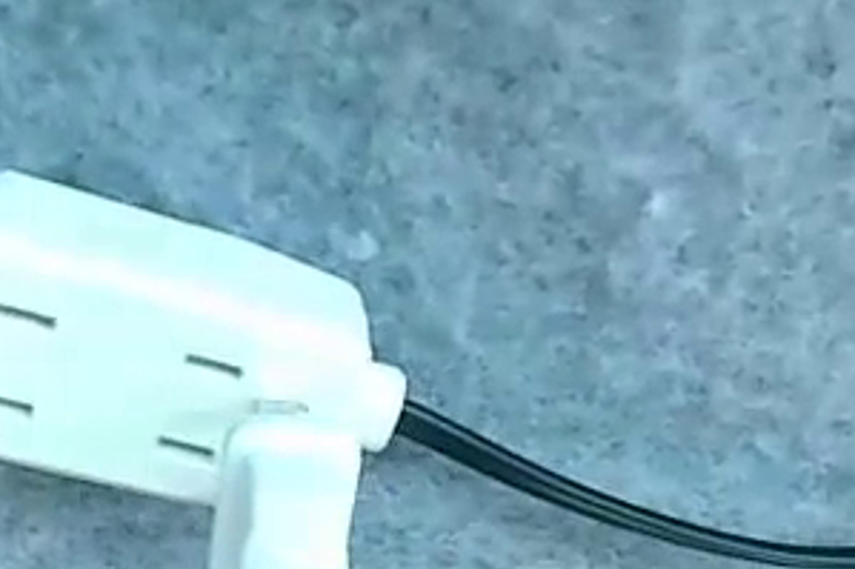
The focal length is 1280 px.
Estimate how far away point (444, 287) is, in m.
0.17
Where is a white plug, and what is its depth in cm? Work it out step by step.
Position in the image: (110, 333)
Opposite edges: (130, 488), (204, 230)
Size in the image = √((204 − 130)² + (488 − 230)²) = 268 px
Physical size ≈ 3.2 cm
Distance = focal length × physical size / size in the image = 1280 × 3.2 / 268 = 15.3 cm
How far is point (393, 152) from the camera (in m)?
0.15
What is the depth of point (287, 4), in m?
0.14
